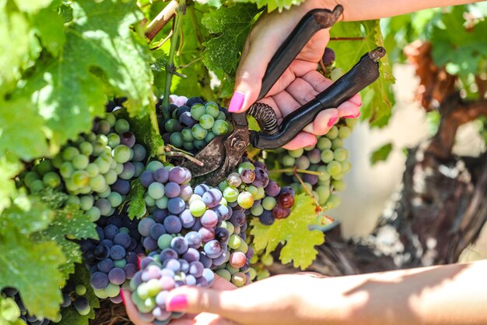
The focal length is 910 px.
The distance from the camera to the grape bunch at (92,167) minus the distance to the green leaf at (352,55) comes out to -24.2 centimeters.
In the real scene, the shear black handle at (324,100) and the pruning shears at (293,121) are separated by 3.1 centimeters, point to point.
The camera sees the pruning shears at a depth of 76.7 centimeters.
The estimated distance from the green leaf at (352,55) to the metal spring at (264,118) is 18.9 centimeters.
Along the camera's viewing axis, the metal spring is 75.9 centimeters out.
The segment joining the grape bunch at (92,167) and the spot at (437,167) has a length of 70.0 centimeters.
